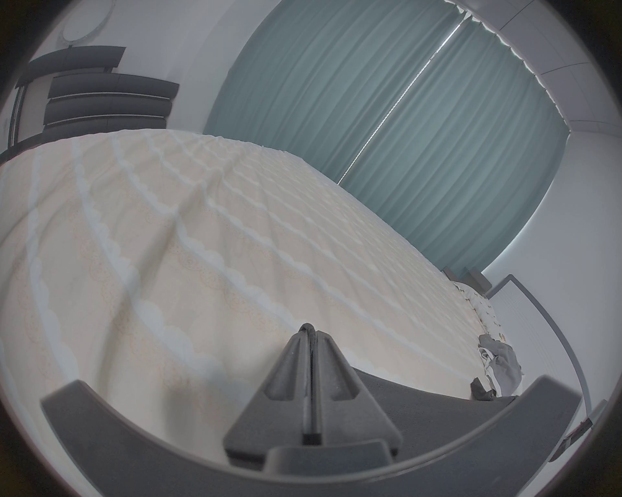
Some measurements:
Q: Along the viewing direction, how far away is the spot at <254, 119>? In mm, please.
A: It's 1305 millimetres away.
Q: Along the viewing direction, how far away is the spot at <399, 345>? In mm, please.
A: It's 212 millimetres away.
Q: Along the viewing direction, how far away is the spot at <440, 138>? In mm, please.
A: It's 964 millimetres away.
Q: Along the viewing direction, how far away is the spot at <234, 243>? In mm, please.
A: It's 183 millimetres away.
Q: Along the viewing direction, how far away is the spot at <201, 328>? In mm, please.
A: It's 103 millimetres away.
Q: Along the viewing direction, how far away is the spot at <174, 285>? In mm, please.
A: It's 111 millimetres away.
